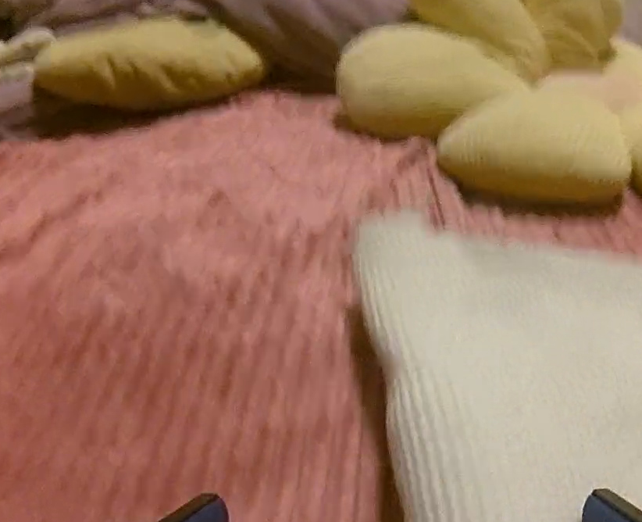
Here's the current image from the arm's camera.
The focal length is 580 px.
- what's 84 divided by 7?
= it's 12
- Roughly how much farther back than pixel (312, 373) is pixel (517, 205) in inches? Digits only.
= 5.3
- In terms of distance to the camera, which is greater: the pink bedspread @ (73, 327) or the white ribbed knit garment @ (565, 403)?
= pink bedspread
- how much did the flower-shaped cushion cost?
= i can't tell its price from a photo.
- Could you estimate how far the spot @ (213, 1) is from the camera in inches? Digits only.
= 27.3
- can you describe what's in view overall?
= a soft, ribbed cover is spread across most of the view, with a folded-looking knit item lying on the right. puffy cushions sit toward the back, one of them shaped like a flower, with some purplish fabric behind them. the picture is a bit blurry, and two dark gripper tips poke in at the bottom.
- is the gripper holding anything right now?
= no, there's nothing between its two dark tips.
- Compute the depth of the yellow flower-shaped cushion @ (587, 123) in camera coordinates. I need it in inches. Digits only.
= 16.7
